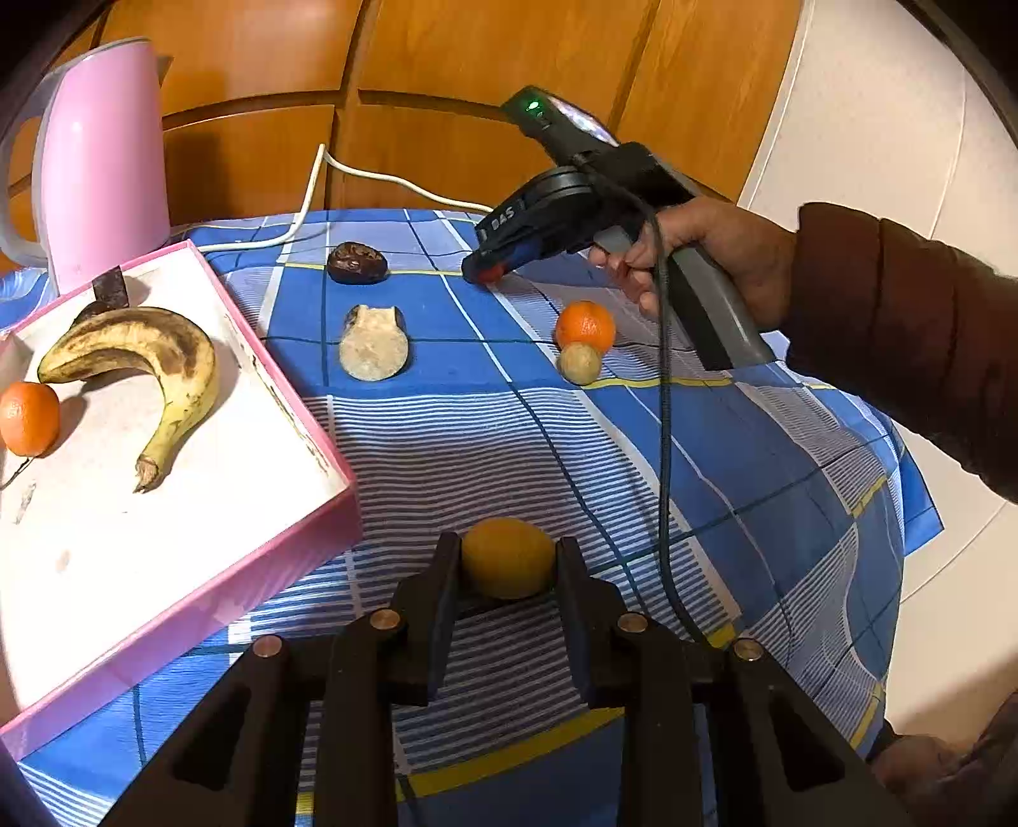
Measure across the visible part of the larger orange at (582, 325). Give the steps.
True size ≈ 3.7 cm
Opposite edges: (557, 321), (615, 331)
Apparent size = √((615 - 557)² + (331 - 321)²) = 59 px
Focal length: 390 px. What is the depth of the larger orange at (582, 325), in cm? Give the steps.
Distance = focal length · true size / apparent size = 390 · 3.7 / 59 = 24.5 cm
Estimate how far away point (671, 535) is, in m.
0.151
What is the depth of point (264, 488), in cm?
11.8
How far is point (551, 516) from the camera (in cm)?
14.5
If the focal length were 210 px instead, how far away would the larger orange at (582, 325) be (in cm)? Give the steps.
Distance = focal length · true size / apparent size = 210 · 3.7 / 59 = 13.2 cm
